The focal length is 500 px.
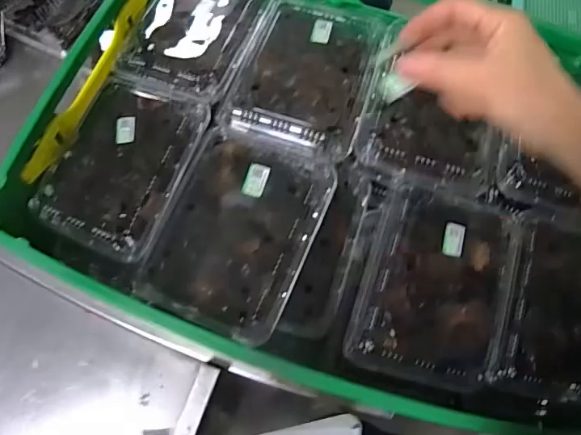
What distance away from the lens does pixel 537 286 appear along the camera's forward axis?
1.346ft

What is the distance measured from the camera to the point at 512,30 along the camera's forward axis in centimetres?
25.1

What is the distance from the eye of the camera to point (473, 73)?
10.29 inches

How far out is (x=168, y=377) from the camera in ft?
1.817

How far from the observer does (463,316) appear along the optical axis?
403 mm

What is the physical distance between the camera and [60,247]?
0.457 m
